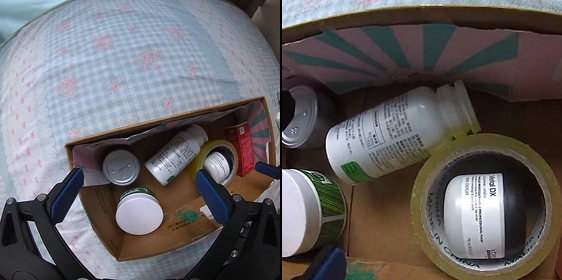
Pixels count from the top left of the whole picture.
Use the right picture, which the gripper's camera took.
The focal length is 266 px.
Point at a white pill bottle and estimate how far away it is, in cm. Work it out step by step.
Position in the image: (396, 138)
Edges: (386, 101), (414, 164)
Span in pixels = √((414 − 386)² + (164 − 101)²) = 69 px
Physical span ≈ 4.6 cm
Depth = focal length × physical span ÷ span in pixels = 266 × 4.6 ÷ 69 = 17.7 cm
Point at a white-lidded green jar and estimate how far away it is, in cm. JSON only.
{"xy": [292, 211], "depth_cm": 16.3}
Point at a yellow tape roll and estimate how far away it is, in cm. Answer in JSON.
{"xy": [432, 220], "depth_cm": 16.9}
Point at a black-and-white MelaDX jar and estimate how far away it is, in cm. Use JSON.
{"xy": [491, 215], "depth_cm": 14.5}
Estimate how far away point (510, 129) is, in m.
0.189
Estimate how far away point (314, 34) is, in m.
0.125
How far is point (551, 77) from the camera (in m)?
0.145
